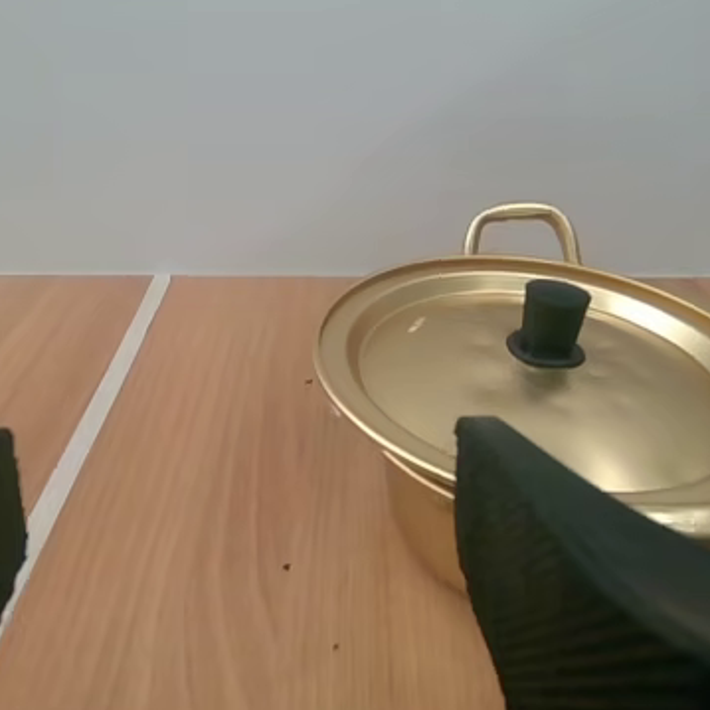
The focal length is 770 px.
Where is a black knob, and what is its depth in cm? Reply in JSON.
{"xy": [554, 313], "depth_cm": 27.1}
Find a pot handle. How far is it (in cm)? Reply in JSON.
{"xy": [515, 210], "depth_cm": 36.6}
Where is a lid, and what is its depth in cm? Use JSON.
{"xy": [659, 402], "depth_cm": 25.8}
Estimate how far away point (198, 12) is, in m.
0.425
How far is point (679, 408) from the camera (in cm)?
25.7
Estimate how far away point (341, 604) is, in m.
0.280
